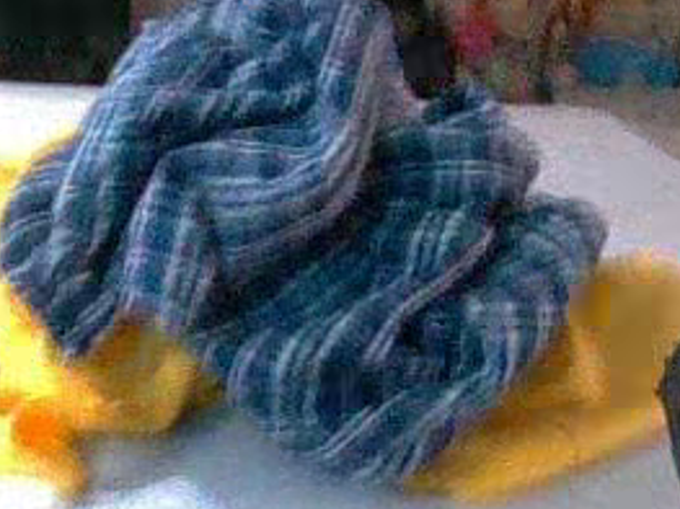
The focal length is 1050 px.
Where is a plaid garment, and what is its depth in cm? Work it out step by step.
Pixel: (345, 241)
Opposite edges: (110, 84), (496, 404)
Span in pixels = sqrt((496 - 110)**2 + (404 - 84)**2) = 501 px
Physical span ~ 16.3 cm
Depth = focal length * physical span / span in pixels = 1050 * 16.3 / 501 = 34.2 cm
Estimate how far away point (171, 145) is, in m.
0.337
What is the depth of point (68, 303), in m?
0.361
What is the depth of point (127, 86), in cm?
35.0
